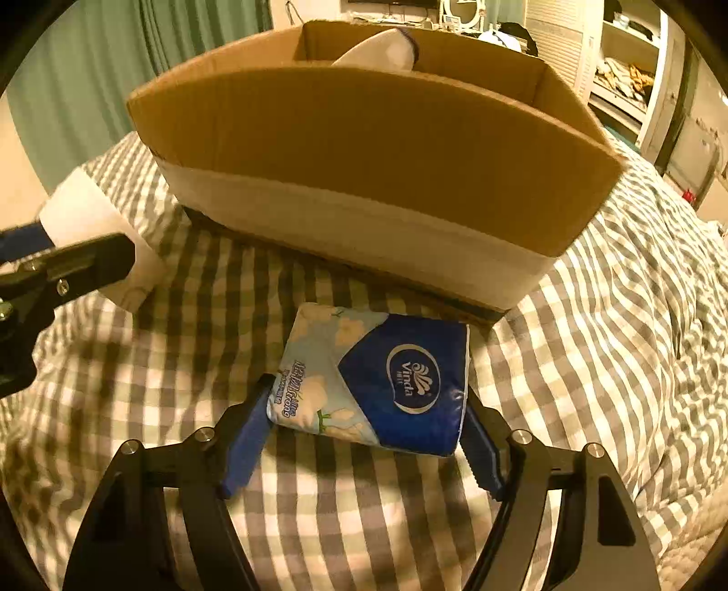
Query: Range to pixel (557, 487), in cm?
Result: Looks like 5.7cm.
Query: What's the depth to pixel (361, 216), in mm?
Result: Depth: 99mm.
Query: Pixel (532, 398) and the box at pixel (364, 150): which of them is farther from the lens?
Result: I'd go with pixel (532, 398).
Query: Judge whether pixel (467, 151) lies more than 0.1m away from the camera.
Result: No
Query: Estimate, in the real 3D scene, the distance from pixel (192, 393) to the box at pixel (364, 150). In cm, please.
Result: About 13.2cm.
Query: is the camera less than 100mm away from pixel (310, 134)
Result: Yes
